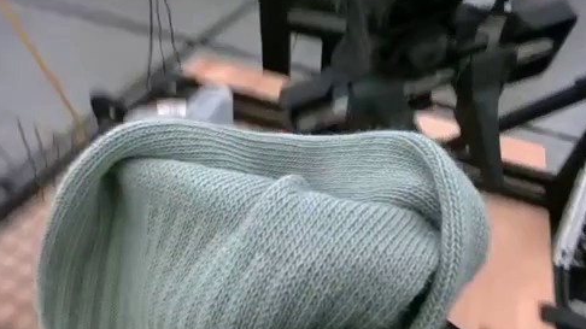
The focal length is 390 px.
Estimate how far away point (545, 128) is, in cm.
253.4
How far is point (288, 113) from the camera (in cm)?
24.6
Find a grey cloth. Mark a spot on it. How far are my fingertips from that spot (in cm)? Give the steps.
Where the fingertips would meet: at (360, 283), depth ≈ 11.0 cm
Grey cloth: at (244, 241), depth ≈ 7.2 cm
Forward = object depth - fingertip depth = 7.2 - 11.0 = -3.8 cm
Right of the fingertips ≈ -2.5 cm
Down from the fingertips ≈ -1.4 cm
Total distance = √(forward² + right² + down²) = √((-3.8)² + (-2.5)² + (-1.4)²) = 4.8 cm
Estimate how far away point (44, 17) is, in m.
2.84
